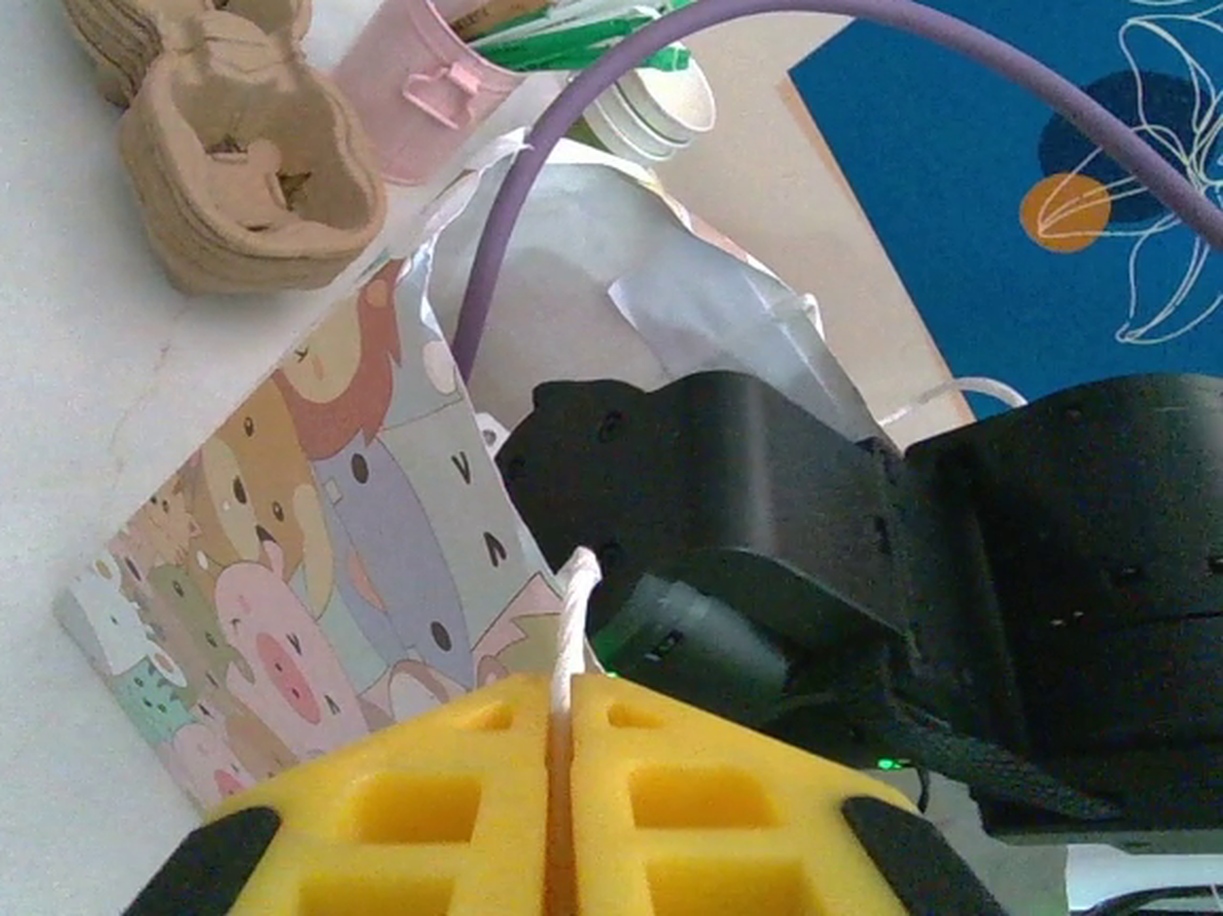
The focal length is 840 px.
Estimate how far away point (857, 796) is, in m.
0.064
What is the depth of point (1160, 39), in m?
0.589
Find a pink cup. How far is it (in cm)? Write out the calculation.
Position in the image: (420, 90)
Edge pixels: (376, 12), (485, 115)
Size in the image = √((485 − 376)² + (115 − 12)²) = 150 px
Actual size ≈ 8.3 cm
Depth = focal length × actual size / size in the image = 840 × 8.3 / 150 = 46.5 cm
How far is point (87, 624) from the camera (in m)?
0.303
